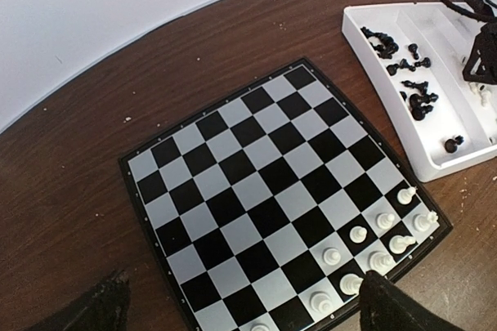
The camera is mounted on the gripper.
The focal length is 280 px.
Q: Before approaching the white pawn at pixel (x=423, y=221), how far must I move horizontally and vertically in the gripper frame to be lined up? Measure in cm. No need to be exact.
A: right 18 centimeters, down 7 centimeters
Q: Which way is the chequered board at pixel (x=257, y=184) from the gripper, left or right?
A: right
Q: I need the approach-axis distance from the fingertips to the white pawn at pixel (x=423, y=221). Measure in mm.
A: 115 millimeters
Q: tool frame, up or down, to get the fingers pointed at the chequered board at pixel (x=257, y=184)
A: down
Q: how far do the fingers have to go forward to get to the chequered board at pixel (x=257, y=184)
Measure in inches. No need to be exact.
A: 7 inches
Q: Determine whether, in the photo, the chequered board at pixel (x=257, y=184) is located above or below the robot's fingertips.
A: above
